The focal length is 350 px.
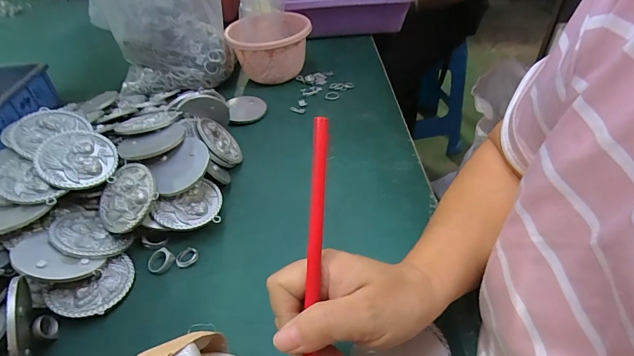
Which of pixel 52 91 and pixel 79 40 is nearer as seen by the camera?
pixel 52 91

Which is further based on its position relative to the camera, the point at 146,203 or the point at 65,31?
the point at 65,31

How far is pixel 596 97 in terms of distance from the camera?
0.573ft

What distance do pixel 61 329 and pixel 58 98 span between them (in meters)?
0.50

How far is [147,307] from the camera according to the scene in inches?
13.14

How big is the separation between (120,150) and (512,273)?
392 mm

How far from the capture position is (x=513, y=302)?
0.708ft

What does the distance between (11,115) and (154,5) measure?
0.28 metres

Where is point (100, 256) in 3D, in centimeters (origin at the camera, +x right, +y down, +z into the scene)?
(-21.4, 7.7, 34.6)

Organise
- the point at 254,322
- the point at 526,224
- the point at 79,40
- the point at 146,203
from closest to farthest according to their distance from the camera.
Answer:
the point at 526,224 → the point at 254,322 → the point at 146,203 → the point at 79,40

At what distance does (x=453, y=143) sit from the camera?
146.7cm

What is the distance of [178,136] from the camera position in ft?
1.33

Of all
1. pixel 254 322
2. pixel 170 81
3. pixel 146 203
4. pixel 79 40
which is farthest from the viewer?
pixel 79 40

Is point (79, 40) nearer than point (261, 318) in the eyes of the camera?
No

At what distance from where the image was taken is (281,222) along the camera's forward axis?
41.9 centimetres

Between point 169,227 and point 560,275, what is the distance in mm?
336

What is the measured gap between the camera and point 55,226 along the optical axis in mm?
355

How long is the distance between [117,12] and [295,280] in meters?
0.54

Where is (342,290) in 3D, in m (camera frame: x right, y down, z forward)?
(0.015, 0.067, 0.209)

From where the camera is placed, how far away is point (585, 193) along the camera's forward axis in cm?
18.0

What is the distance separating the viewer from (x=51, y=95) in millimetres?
618

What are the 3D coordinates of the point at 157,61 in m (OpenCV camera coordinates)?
(-0.267, -0.195, 0.585)

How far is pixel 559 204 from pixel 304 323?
15.7 centimetres
